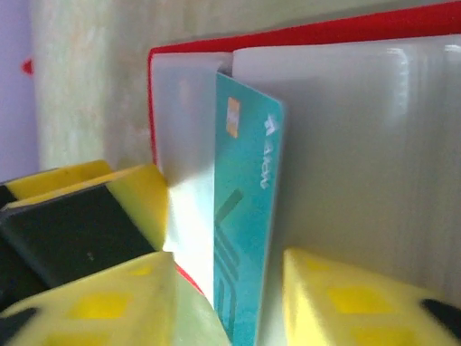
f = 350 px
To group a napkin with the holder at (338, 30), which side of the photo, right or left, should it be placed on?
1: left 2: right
2
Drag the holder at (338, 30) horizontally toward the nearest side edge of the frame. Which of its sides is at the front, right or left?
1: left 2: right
2
